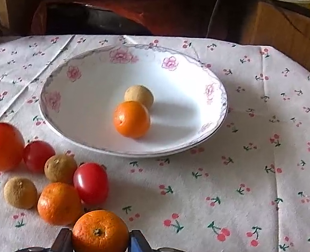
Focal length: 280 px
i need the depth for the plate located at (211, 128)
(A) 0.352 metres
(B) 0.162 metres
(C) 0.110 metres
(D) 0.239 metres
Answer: D
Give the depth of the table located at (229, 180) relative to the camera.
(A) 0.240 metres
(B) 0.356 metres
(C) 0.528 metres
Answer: A
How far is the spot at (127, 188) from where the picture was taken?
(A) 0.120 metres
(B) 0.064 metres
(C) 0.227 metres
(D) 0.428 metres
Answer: C
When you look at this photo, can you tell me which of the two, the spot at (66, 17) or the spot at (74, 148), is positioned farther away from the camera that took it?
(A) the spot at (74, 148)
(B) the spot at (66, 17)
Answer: B
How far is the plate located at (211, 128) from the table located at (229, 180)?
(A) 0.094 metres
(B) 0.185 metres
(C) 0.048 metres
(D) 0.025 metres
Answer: C
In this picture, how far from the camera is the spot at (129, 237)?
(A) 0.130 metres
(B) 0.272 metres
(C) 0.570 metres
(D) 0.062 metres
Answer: A
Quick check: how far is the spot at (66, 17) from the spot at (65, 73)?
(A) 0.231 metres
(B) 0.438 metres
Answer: A
